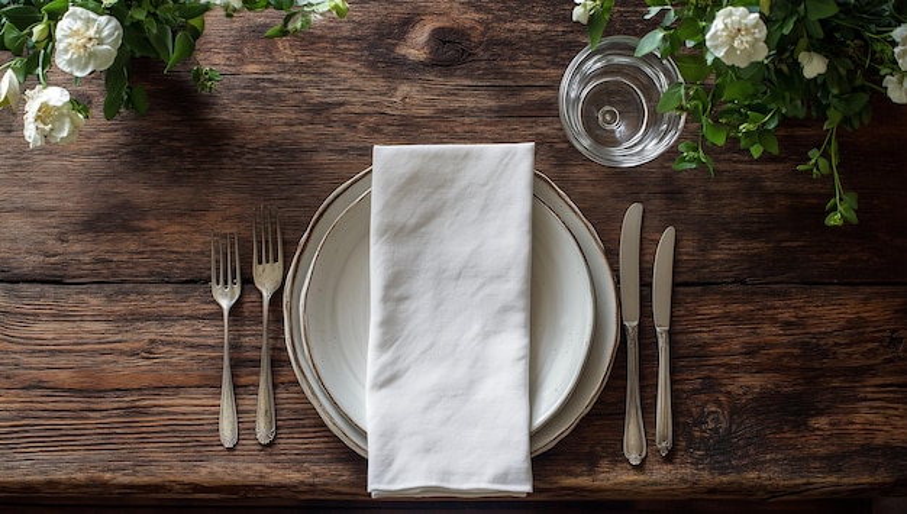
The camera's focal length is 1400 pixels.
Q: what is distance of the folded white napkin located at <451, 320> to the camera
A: Approximately 115.7 cm
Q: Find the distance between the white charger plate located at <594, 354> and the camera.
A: Approximately 115.6 cm
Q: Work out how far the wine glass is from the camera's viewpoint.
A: Approximately 123.3 cm
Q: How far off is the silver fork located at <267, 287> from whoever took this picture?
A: Approximately 118.4 cm
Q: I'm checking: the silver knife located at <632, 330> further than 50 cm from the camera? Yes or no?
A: Yes
